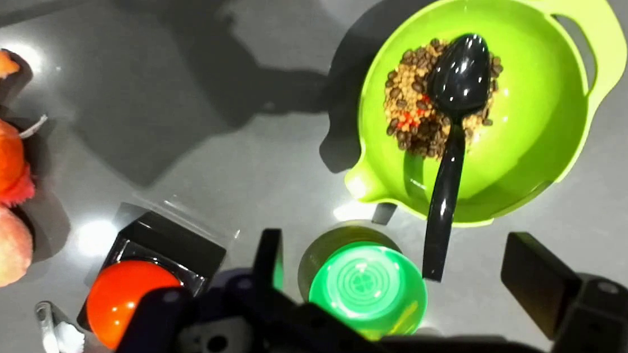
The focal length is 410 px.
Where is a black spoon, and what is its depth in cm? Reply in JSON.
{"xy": [453, 158], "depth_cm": 34.9}
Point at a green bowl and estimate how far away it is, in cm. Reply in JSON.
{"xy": [544, 129], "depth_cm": 38.4}
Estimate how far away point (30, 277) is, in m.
0.460
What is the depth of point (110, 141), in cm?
42.3
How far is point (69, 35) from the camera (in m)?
0.399
